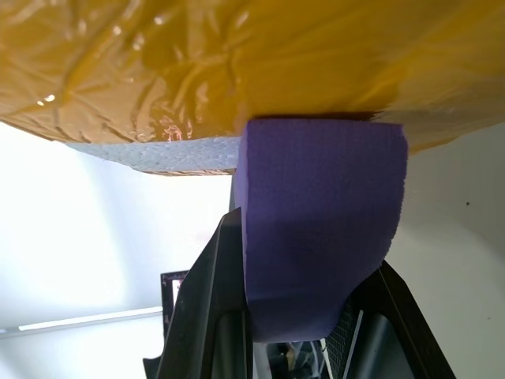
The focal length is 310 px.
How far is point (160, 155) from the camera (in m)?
0.080
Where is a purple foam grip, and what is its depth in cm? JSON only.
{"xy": [319, 222], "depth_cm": 5.7}
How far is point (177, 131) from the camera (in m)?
0.066
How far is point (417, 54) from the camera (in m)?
0.043
